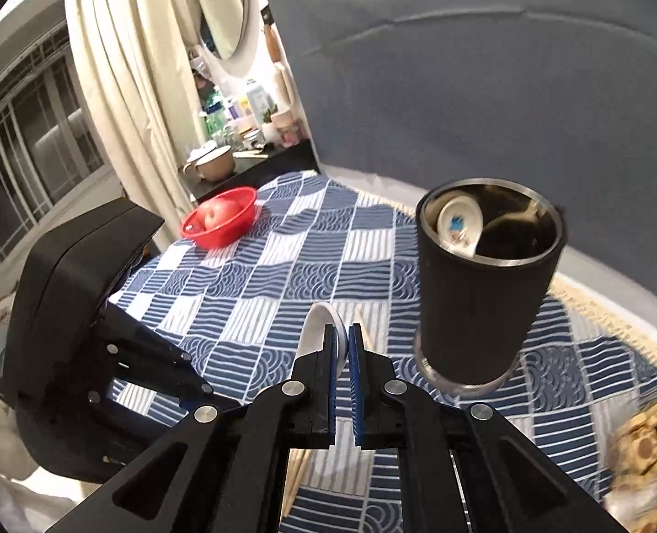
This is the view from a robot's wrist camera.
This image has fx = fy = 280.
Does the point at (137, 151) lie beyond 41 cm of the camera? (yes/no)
Yes
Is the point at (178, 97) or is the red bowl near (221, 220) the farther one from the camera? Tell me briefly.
I'd go with the point at (178, 97).
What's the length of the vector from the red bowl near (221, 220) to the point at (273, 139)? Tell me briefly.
Around 37.8 cm.
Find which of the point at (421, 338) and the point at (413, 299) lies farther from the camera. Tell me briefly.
The point at (413, 299) is more distant.
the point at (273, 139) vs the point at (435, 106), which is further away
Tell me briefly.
The point at (273, 139), I'd say.
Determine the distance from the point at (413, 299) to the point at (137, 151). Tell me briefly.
Straight line: 118.4 cm.
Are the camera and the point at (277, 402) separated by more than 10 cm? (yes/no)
No
